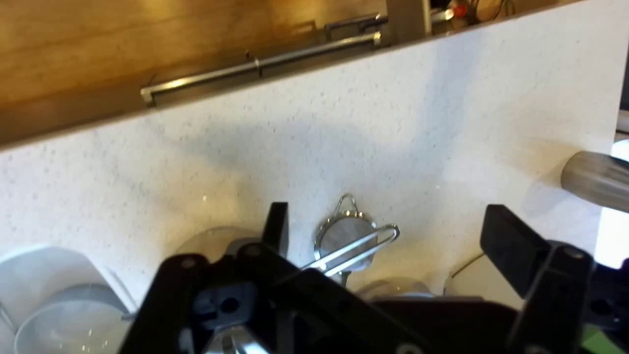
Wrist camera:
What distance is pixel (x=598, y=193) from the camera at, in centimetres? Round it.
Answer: 59 centimetres
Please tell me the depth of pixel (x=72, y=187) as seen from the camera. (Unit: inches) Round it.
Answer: 15 inches
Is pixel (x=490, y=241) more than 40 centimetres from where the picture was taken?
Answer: no
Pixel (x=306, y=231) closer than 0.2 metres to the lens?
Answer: no
